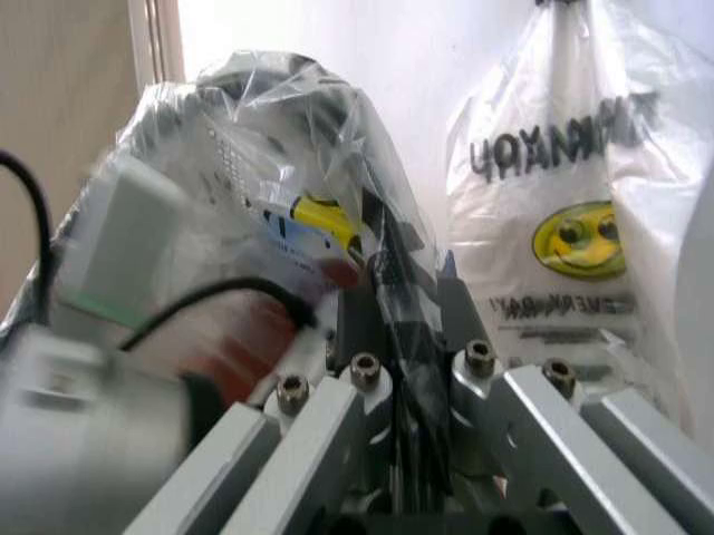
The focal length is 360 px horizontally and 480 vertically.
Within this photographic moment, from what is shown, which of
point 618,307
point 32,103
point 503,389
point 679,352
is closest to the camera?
point 503,389

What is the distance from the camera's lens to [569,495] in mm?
64

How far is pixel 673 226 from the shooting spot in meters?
0.254

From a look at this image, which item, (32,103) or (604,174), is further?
(32,103)

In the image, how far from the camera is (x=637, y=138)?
0.288 metres

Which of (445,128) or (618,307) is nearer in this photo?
(618,307)

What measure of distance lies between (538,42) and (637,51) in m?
0.103

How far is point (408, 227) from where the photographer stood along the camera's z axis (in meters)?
0.124

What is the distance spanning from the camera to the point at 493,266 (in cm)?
44.0

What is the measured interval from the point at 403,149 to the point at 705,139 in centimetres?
32.6

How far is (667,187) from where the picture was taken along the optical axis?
26.4cm

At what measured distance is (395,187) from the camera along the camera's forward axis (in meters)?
0.128

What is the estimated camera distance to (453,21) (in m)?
0.457

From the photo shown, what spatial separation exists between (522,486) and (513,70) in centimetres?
40.8

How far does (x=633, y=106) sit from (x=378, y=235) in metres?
0.292

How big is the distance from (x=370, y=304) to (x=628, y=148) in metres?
0.295

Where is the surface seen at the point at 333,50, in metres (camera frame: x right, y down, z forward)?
(-0.034, -0.277, 0.607)

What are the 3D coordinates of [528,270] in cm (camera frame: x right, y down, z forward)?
(20.2, 0.0, 41.6)

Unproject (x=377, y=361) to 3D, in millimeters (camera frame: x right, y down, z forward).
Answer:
(6, 18, 95)

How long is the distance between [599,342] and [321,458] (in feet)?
1.381

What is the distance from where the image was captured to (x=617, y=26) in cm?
32.3

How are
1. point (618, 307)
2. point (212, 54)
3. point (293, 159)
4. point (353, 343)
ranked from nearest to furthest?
point (353, 343) < point (293, 159) < point (618, 307) < point (212, 54)

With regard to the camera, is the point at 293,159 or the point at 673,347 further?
the point at 673,347
